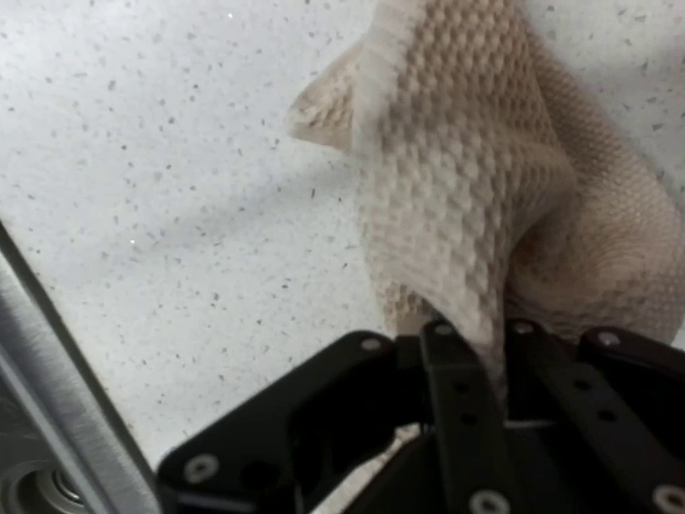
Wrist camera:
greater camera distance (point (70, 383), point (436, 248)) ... point (70, 383)
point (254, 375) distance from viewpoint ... 24.3 centimetres
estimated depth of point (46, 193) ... 22.0 centimetres
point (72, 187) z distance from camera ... 21.7 centimetres
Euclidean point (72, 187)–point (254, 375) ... 11.1 centimetres
